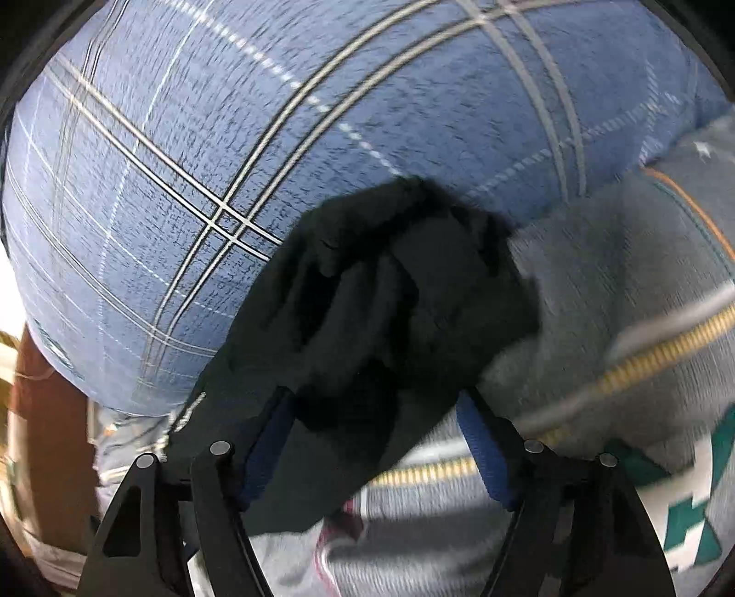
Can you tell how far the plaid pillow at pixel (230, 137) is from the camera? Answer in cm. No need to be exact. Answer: 10 cm
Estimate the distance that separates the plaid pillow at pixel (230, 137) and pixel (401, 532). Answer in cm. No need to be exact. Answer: 20 cm
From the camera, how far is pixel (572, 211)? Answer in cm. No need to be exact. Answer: 12 cm
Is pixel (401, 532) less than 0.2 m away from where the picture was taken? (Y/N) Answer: Y
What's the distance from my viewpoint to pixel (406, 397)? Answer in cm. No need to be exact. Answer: 13 cm
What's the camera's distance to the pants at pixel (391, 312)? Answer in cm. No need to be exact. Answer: 12 cm
